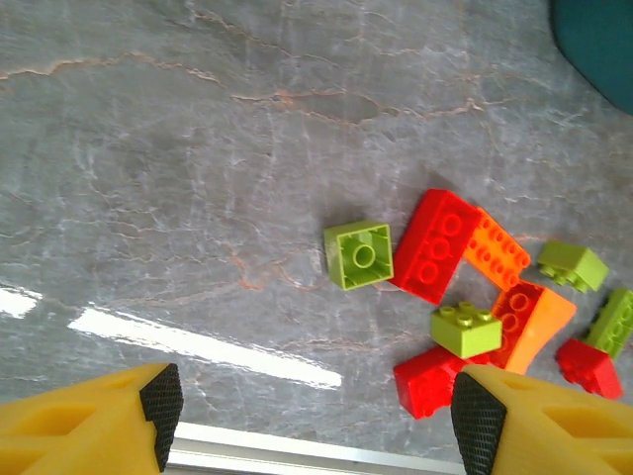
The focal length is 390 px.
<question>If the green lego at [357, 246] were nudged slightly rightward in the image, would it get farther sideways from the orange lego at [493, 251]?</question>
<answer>no</answer>
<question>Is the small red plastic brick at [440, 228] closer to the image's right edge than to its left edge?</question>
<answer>yes</answer>
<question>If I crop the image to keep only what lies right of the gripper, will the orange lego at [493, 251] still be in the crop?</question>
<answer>yes</answer>
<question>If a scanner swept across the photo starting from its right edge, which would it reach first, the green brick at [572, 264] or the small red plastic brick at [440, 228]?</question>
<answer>the green brick</answer>
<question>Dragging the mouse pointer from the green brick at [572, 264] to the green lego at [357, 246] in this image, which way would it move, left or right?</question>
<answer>left</answer>
